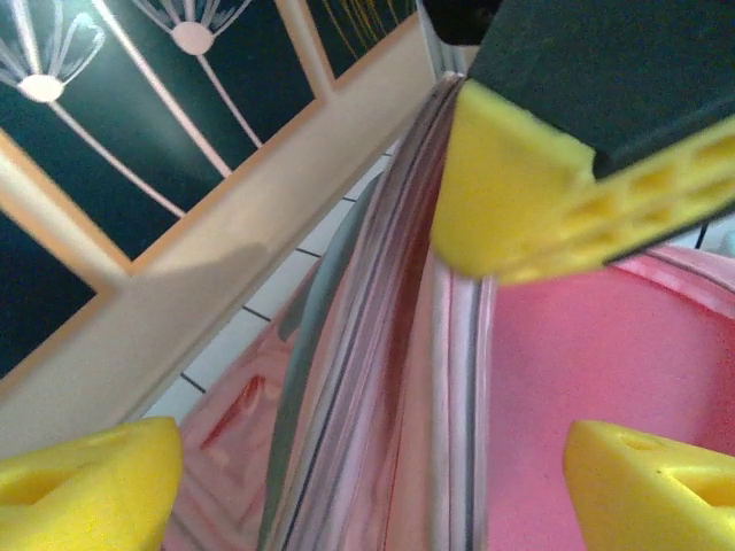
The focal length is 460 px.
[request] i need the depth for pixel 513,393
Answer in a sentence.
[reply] Pixel 513,393 sits about 29.8 centimeters away.
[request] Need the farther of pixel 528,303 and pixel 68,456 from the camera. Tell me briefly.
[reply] Pixel 528,303, by depth.
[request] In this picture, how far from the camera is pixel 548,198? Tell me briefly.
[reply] Depth: 8.3 centimeters.
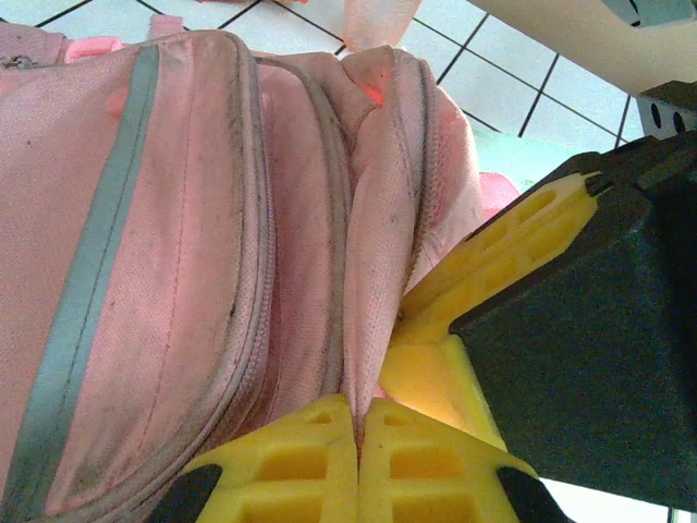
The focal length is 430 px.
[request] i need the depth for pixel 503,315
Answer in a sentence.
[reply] Pixel 503,315 sits about 7.7 centimeters away.
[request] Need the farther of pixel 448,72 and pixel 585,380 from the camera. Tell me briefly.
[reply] Pixel 448,72, by depth.
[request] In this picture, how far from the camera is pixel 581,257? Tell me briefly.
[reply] Depth: 6.7 centimeters.
